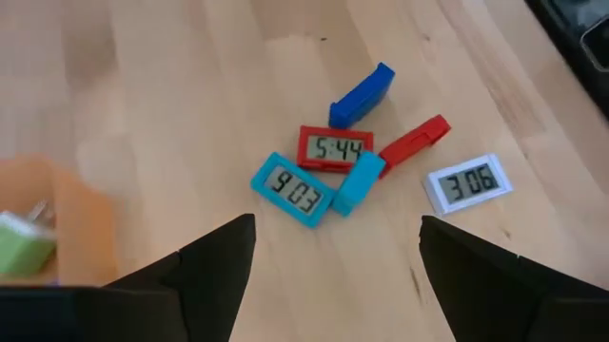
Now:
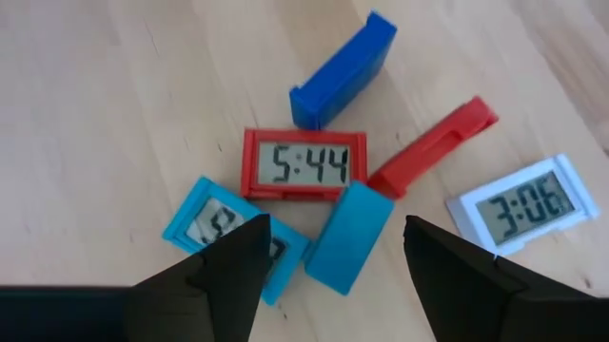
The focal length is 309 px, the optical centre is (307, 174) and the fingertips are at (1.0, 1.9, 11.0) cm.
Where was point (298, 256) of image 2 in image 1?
[328, 200]
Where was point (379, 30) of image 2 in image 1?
[384, 73]
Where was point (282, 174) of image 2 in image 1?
[321, 154]
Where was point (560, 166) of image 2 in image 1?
[491, 161]
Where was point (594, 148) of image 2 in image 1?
[517, 152]
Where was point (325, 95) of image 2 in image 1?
[351, 108]
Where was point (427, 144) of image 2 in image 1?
[408, 140]
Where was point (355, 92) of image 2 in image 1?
[369, 108]
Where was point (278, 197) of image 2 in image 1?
[319, 166]
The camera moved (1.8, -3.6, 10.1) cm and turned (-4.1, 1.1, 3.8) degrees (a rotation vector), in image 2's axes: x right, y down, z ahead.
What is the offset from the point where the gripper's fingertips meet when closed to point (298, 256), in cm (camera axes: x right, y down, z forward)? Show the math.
Match in image 1: (328, 200)
Lens distortion: small
With the camera's turn undone = (328, 200) rotated by (4.1, -1.1, -3.8) degrees = (323, 177)
Disparity in y = 177 - 256 = -79 px
Pixels from centre = 177 - 174 = 3 px
Depth = (focal length * move down - pixels from centre * move ahead) / disparity = (309 * (-3.6) - 3 * 10.1) / (-79) = (-1112.4 - 30.3) / (-79) = -1142.7 / (-79) = 14.5 cm
Right of the camera = (x - centre x) * depth / focal length = (298 - 307) * 14.5 / 309 = -0.4 cm
Down from the camera = (y - centre y) * depth / focal length = (256 - 174) * 14.5 / 309 = 3.8 cm
From the fingertips = (right, down, depth) - fingertips = (-0.4, 3.8, 14.5) - (1.0, 1.9, 11.0) = (-1.4, 1.9, 3.5) cm
Between the fingers? no
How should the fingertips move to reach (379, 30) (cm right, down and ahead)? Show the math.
Match in image 1: (384, 73)
Lens distortion: small
With the camera's turn undone = (384, 73) rotated by (4.1, -1.1, -3.8) degrees = (372, 44)
Disparity in y = 44 - 30 = 14 px
Pixels from centre = 44 - 174 = -130 px
Depth = (focal length * move down - pixels from centre * move ahead) / disparity = (309 * (-3.6) - (-130) * 10.1) / 14 = (-1112.4 - (-1313)) / 14 = 200.6 / 14 = 14.3 cm
Right of the camera = (x - centre x) * depth / focal length = (379 - 307) * 14.3 / 309 = 3.3 cm
Down from the camera = (y - centre y) * depth / focal length = (30 - 174) * 14.3 / 309 = -6.7 cm
From the fingertips = (right, down, depth) - fingertips = (3.3, -6.7, 14.3) - (1.0, 1.9, 11.0) = (2.3, -8.6, 3.3) cm
Between the fingers? no
